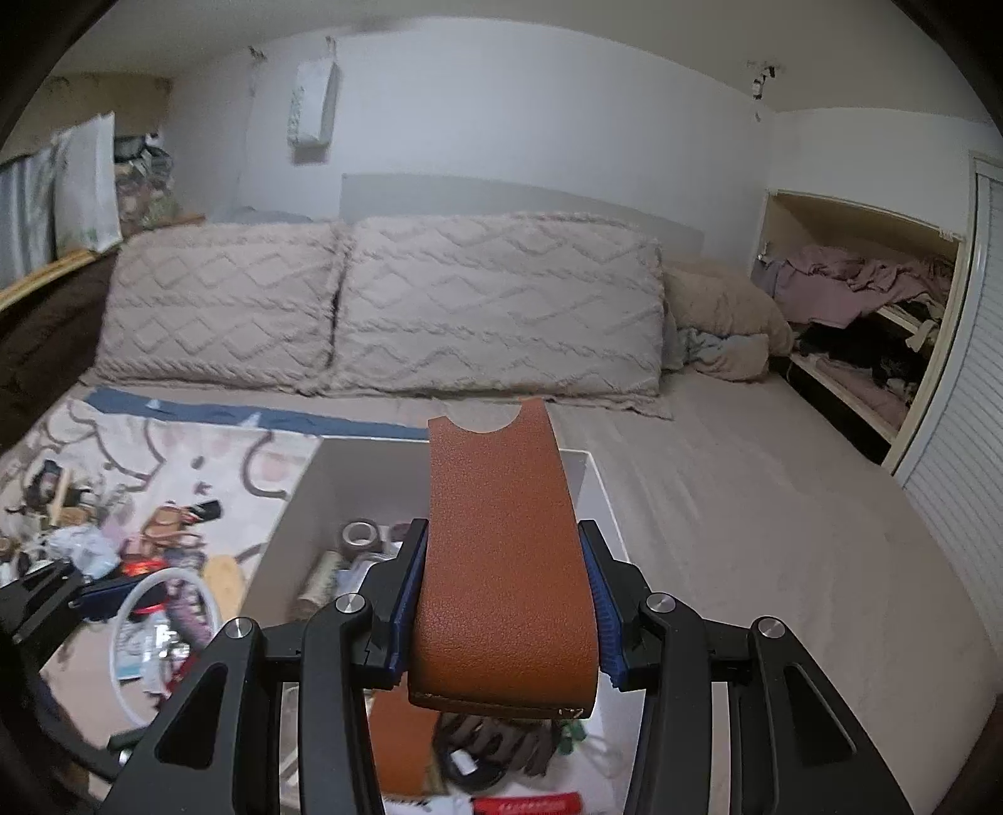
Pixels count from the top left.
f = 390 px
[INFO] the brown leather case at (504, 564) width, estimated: 4.2 cm
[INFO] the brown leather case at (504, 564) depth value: 9.6 cm
